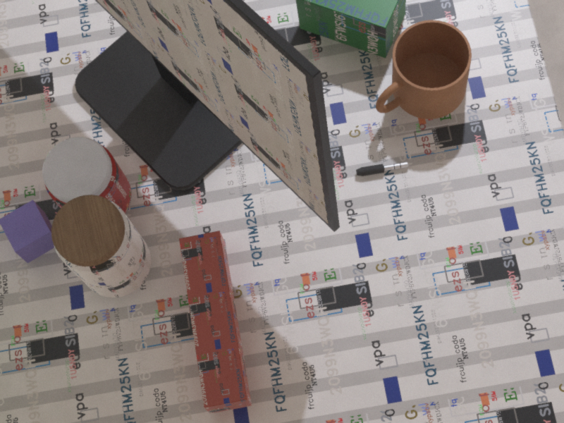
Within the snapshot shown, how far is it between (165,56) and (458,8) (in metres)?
0.405

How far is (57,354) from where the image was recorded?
1248mm

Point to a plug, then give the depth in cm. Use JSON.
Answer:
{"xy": [379, 168], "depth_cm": 127.6}

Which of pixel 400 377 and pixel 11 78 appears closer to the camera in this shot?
pixel 400 377

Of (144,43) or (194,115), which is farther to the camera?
(194,115)

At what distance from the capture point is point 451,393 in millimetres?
1193

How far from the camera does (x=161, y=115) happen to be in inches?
52.22

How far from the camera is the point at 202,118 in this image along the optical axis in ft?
4.330

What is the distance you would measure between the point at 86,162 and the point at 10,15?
31.2 cm

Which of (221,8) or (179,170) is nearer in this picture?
(221,8)

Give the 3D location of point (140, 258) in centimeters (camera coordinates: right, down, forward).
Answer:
(-16.2, 5.4, 121.9)

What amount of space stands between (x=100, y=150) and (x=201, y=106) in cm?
16.7

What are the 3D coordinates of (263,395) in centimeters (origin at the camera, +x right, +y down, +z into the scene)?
(-2.1, 21.0, 121.1)

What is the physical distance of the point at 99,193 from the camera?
1.208 metres

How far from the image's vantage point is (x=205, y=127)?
131.6 centimetres

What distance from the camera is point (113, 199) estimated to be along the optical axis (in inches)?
48.73

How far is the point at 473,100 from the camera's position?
130.6cm

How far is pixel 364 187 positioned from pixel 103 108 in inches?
13.54
